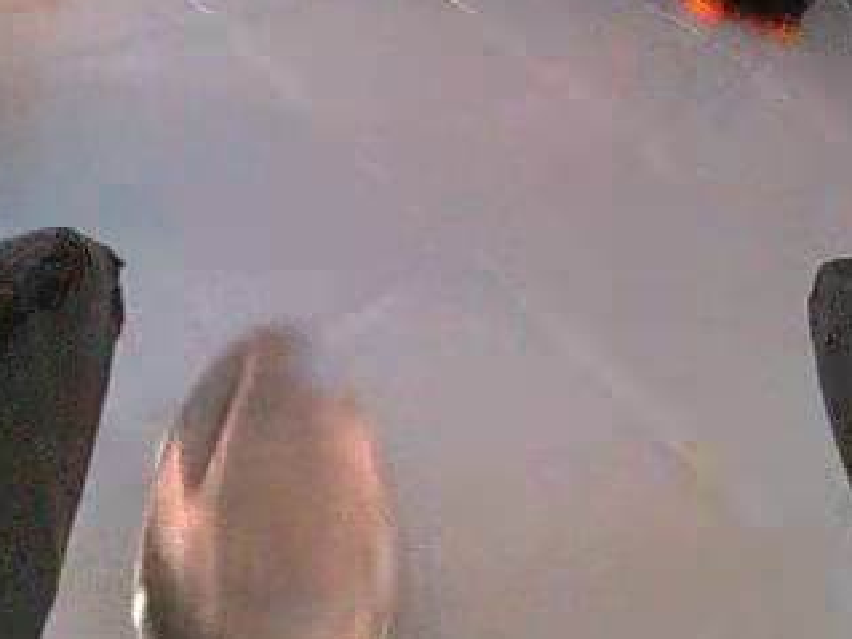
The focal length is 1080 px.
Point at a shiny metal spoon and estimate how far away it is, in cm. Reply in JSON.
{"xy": [268, 549], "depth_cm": 16.9}
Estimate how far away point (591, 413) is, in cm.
23.9
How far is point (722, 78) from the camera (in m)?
0.423
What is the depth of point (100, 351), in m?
0.097
